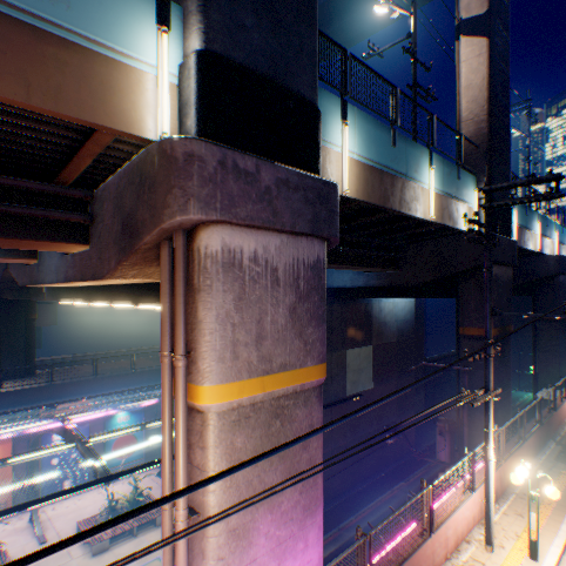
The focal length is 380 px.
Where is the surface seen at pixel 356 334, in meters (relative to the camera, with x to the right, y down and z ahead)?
(4.98, 3.47, 24.82)

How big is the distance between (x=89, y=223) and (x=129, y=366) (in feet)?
92.6

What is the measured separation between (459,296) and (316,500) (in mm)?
12040

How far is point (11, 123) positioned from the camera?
22.2ft

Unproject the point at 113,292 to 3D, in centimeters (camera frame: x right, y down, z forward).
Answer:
(-530, 34, 1224)

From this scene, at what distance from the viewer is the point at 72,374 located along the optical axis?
1242 inches

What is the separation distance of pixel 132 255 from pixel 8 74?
3168 millimetres

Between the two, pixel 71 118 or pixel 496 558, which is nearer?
pixel 71 118

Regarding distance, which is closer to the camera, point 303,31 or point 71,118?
point 71,118

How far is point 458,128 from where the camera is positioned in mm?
17855

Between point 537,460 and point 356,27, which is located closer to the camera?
point 537,460

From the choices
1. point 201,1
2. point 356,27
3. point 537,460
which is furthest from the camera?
point 356,27

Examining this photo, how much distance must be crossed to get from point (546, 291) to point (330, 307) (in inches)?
627

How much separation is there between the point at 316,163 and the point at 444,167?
27.4 ft

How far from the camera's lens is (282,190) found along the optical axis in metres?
7.54

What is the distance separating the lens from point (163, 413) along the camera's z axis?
6.97 metres

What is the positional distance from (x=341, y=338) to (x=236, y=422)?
17.5 m

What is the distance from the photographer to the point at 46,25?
5.71 metres

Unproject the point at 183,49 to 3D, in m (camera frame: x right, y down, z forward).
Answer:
(-1.77, -4.20, 7.09)

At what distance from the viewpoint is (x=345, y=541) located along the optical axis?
61.7 feet

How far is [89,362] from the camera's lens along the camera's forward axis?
128ft

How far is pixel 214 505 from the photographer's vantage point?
6.57 m

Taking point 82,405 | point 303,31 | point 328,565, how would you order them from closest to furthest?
point 328,565, point 303,31, point 82,405
